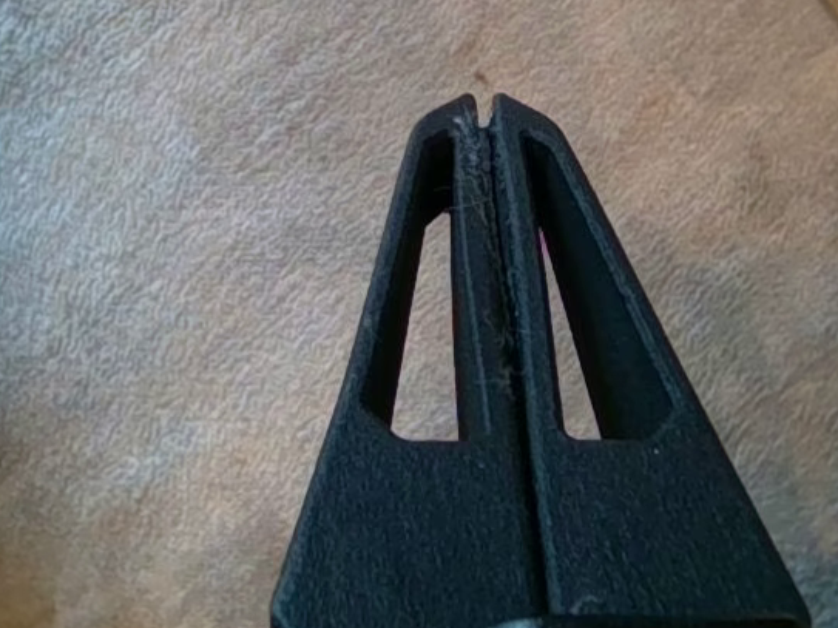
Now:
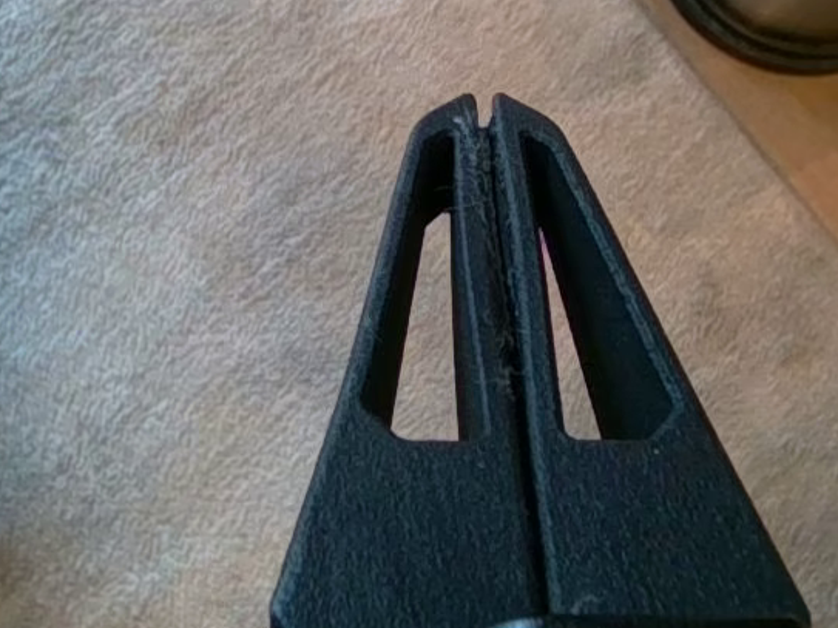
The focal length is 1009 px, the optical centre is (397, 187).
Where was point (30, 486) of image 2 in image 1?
[20, 370]
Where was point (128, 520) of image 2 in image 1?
[126, 405]
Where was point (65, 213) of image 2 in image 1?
[39, 76]
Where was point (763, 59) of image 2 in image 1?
out of view
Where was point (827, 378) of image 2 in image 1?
out of view
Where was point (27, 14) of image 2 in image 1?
out of view
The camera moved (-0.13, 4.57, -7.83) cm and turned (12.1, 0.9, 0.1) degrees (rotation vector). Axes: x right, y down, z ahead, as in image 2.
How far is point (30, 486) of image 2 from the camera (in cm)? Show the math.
In image 1: (20, 370)
Lens distortion: small
With the camera's turn undone = (20, 370) rotated by (-12.1, -0.9, -0.1) degrees = (-23, 605)
Shift in y = 605 - 486 = 119 px
Pixels from centre = 605 - 187 = 418 px
Depth = (focal length * move down - pixels from centre * move ahead) / shift = (1009 * 4.57 - 418 * (-7.83)) / 119 = (4611.13 - (-3272.94)) / 119 = 7884.07 / 119 = 66.3 cm
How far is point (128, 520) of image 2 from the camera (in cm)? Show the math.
In image 1: (126, 405)
Lens distortion: small
With the camera's turn undone = (126, 405) rotated by (-12.1, -0.9, -0.1) degrees = (89, 645)
Shift in y = 645 - 520 = 125 px
Pixels from centre = 645 - 187 = 458 px
Depth = (focal length * move down - pixels from centre * move ahead) / shift = (1009 * 4.57 - 458 * (-7.83)) / 125 = (4611.13 - (-3586.14)) / 125 = 8197.27 / 125 = 65.6 cm
